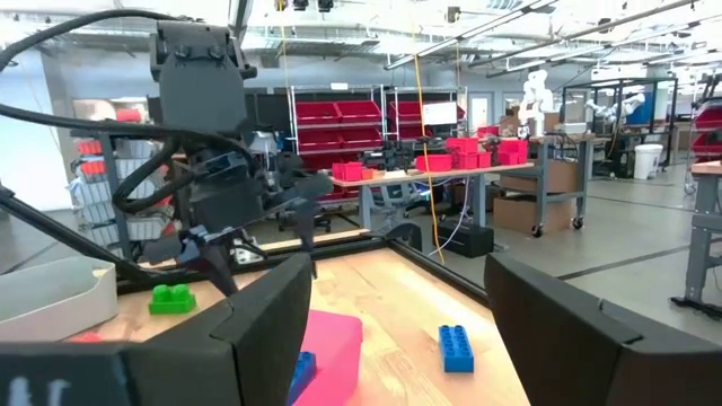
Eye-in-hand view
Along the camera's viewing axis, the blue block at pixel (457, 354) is 16 inches out.
